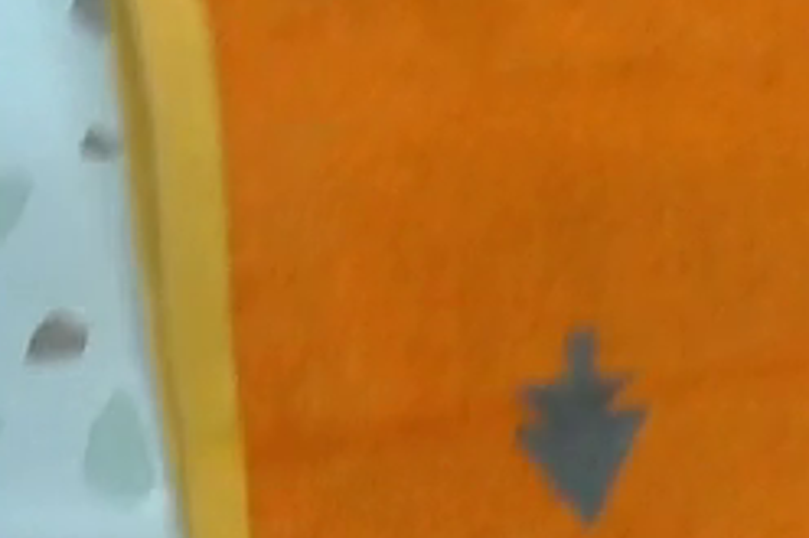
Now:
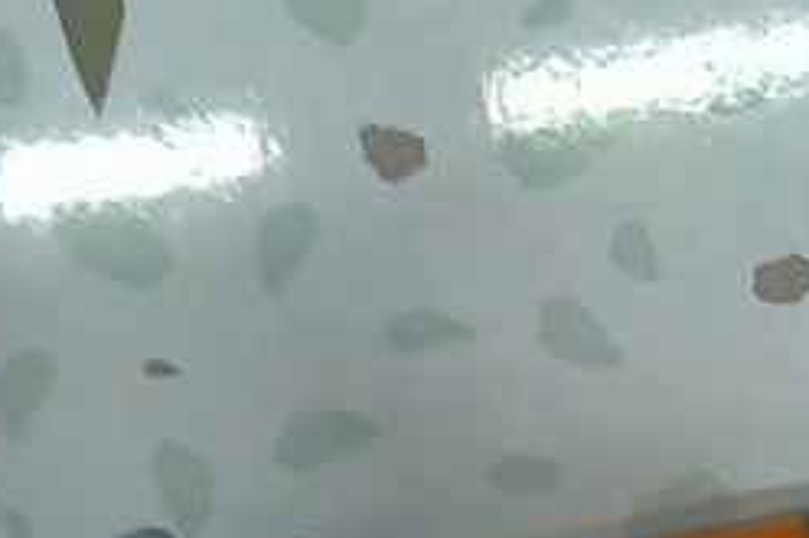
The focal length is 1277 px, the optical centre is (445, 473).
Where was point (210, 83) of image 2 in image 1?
out of view
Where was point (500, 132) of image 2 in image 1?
out of view
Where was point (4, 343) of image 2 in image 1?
out of view
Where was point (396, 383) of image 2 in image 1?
out of view
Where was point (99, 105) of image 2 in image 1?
out of view
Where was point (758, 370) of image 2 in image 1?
out of view
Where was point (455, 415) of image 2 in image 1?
out of view
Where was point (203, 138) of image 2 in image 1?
out of view
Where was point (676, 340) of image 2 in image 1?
out of view
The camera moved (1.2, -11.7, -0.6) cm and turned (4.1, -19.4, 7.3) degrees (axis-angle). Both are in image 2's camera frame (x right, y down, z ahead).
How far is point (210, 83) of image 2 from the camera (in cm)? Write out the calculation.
Same point in image 1: out of view, so can't triangulate
Depth by eye ~ 20.1 cm
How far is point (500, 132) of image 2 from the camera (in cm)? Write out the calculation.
Same point in image 1: out of view, so can't triangulate
Depth by eye ~ 20.0 cm
